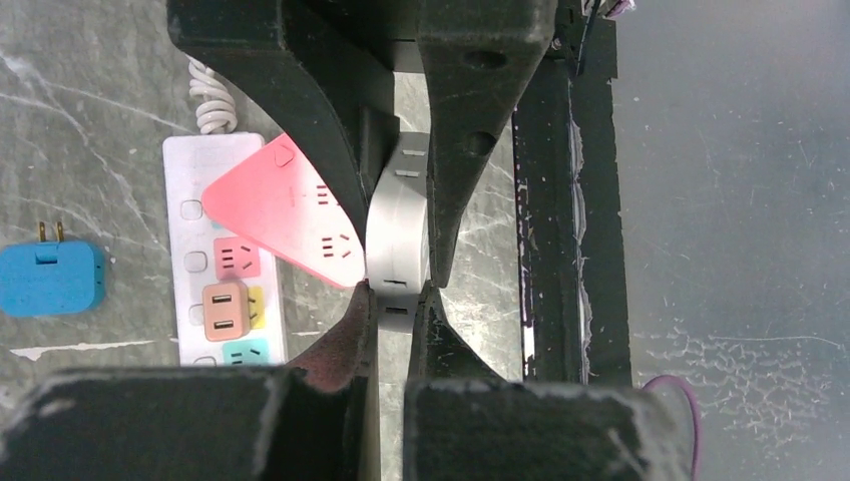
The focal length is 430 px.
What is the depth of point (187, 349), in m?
0.34
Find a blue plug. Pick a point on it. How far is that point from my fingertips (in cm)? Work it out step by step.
Where the fingertips would meet: at (406, 294), depth ≈ 14.9 cm
Blue plug: at (50, 278), depth ≈ 33.2 cm
Forward = object depth − fingertip depth = 33.2 − 14.9 = 18.3 cm
Right of the fingertips ≈ -28.4 cm
Down from the fingertips ≈ 1.0 cm
Distance = √(forward² + right² + down²) = √(18.3² + (-28.4)² + 1.0²) = 33.8 cm
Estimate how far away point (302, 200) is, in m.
0.34
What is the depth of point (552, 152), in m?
0.45
